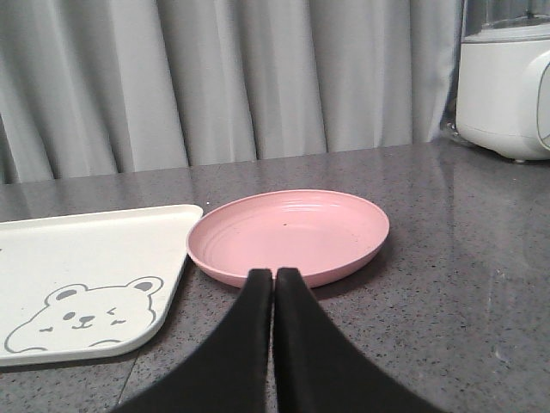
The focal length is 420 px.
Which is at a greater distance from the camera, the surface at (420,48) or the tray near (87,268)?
the surface at (420,48)
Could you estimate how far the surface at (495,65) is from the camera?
23.2 in
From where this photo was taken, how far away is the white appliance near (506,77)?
22.6 in
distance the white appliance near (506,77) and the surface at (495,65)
1.0 in
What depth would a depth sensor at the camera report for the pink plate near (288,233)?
18.2 in
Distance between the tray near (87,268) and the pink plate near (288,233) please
8.2 in
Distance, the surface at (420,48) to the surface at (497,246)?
17.7 in
